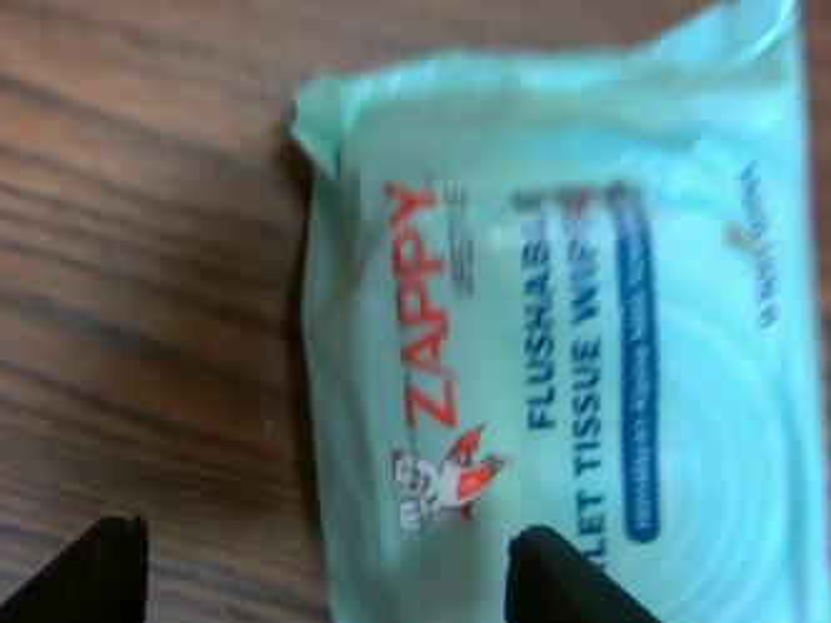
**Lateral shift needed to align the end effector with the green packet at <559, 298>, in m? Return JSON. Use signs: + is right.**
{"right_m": 0.029}

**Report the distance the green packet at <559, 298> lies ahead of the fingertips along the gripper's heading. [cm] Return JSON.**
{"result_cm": 2.2}

